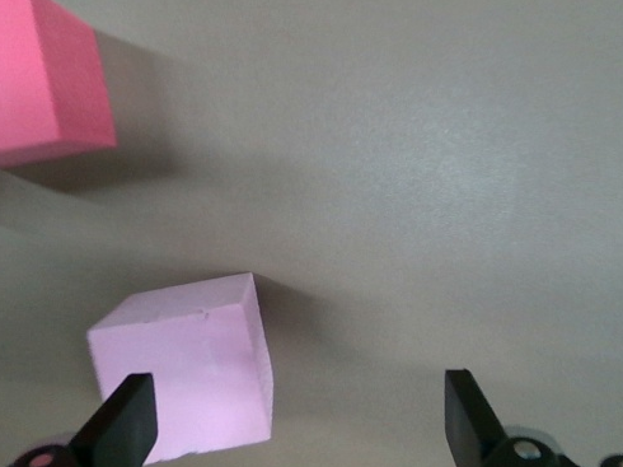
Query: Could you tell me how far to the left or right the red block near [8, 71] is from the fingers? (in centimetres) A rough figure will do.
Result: Around 11 cm to the left.
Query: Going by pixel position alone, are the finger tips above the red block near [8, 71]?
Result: No.
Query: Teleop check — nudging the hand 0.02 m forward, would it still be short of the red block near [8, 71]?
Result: Yes.
